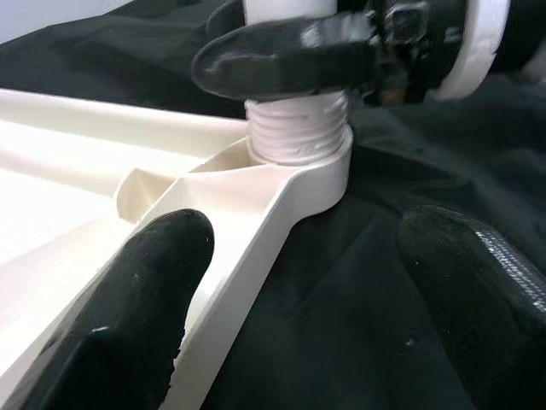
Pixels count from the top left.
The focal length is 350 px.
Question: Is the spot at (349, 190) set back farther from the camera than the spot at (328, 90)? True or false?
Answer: true

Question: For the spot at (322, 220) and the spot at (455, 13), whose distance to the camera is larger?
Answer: the spot at (322, 220)

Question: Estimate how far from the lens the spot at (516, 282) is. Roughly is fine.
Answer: 6 centimeters

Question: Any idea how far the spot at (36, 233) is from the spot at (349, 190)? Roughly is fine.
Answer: 19 centimeters

